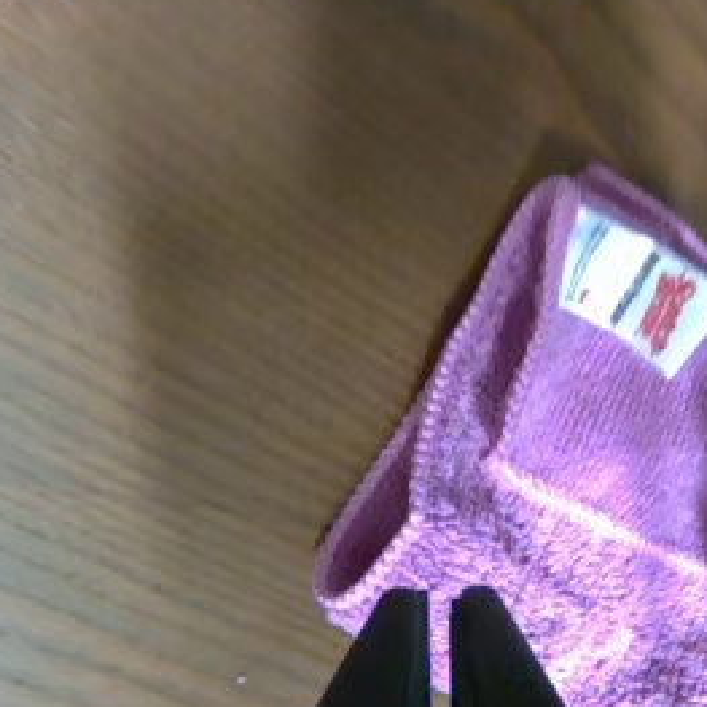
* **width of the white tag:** 2.3 cm.
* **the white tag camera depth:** 19.5 cm.
